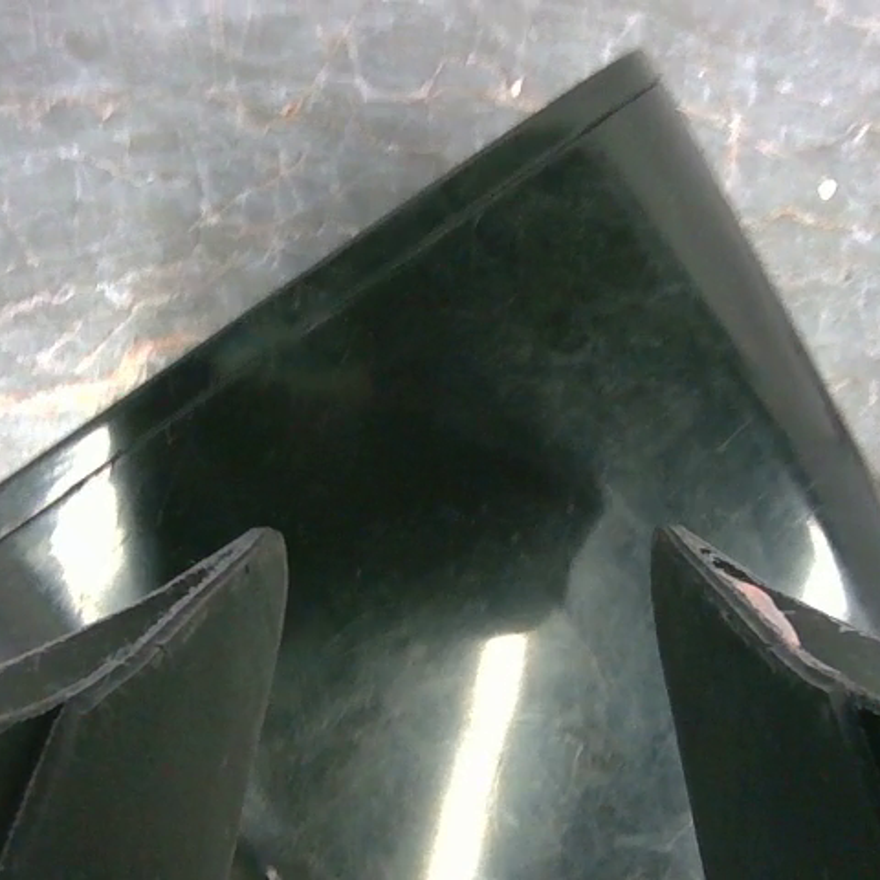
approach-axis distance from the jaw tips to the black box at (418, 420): 2 cm
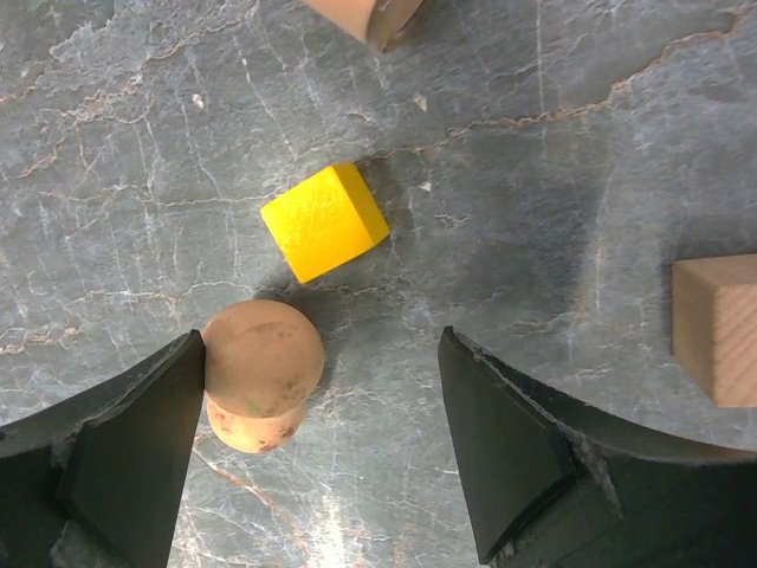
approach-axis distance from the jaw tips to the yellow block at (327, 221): 2 cm
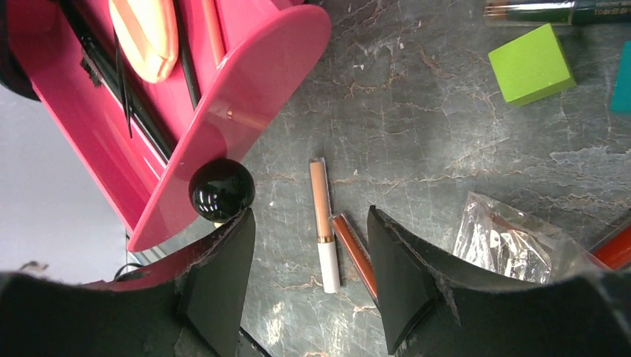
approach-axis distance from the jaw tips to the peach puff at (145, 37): 7 cm
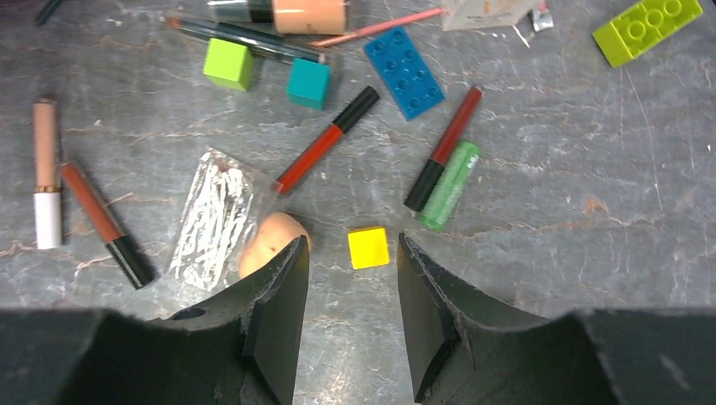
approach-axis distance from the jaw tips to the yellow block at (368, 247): 5 cm
